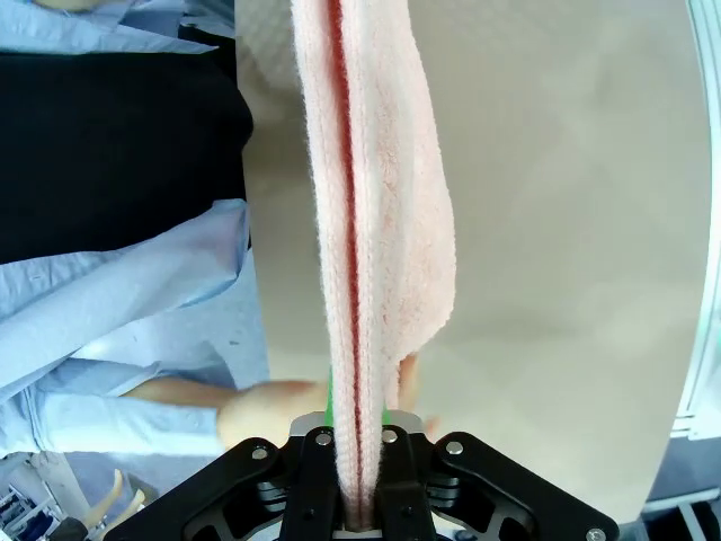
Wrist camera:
Work out how far the surface at <275, 267> is from the camera's viewpoint. Answer in a sentence. In camera coordinates, the surface at <275, 267> has a depth of 0.532 m.
Find the real distance, not the image one, between the surface at <275, 267> and the surface at <266, 78>. Answer in a sentence. From the surface at <275, 267> to the surface at <266, 78> it is 0.249 m.
please estimate depth for the surface at <432, 70>
Answer in a sentence. In this image, the depth of the surface at <432, 70> is roughly 0.421 m.
Measure how far the surface at <301, 121> and the surface at <573, 436> are from each other. Answer in a sentence. The segment joining the surface at <301, 121> and the surface at <573, 436> has a length of 0.552 m.
Can you tell how far the surface at <589, 132> is from the camera? Answer in a sentence. The surface at <589, 132> sits 0.392 m from the camera.
